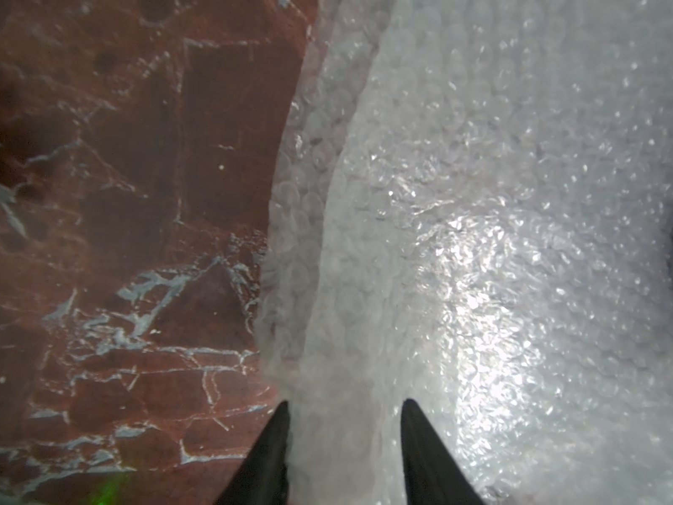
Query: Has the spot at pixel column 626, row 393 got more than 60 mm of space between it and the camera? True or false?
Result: true
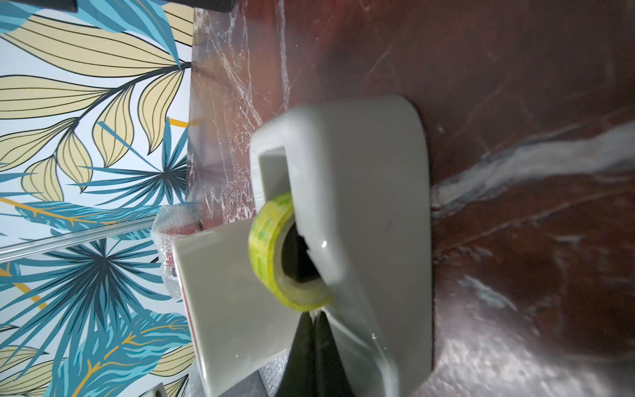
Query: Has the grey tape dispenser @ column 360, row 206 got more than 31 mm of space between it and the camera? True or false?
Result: true
